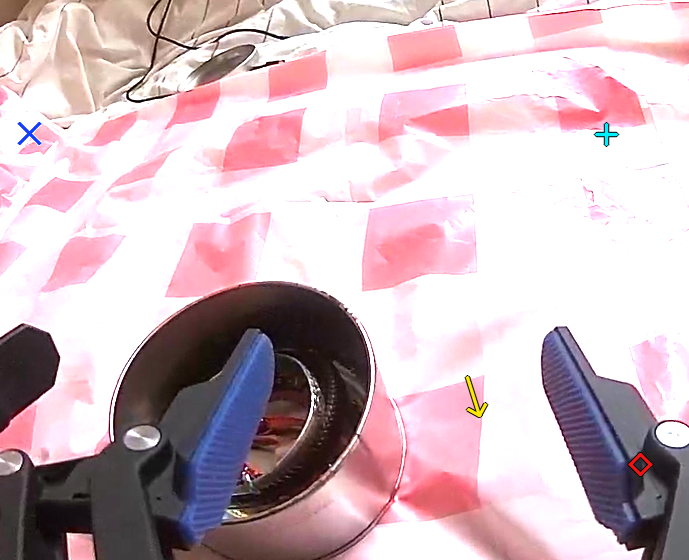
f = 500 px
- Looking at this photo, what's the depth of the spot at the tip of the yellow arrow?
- 6.5 inches.
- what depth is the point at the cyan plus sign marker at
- 10.1 inches.
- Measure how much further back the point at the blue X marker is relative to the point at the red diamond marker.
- 16.5 inches.
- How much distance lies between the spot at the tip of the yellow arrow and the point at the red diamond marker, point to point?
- 4.1 inches.
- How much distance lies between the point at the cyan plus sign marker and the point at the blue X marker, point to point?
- 23.0 inches.
